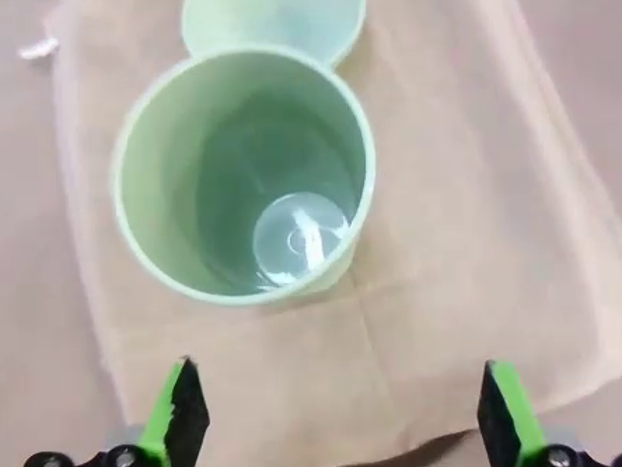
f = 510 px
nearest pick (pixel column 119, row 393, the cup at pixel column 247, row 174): The cup at pixel column 247, row 174
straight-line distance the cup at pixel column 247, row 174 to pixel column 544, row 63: 22.2cm
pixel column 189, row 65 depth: 16.1cm
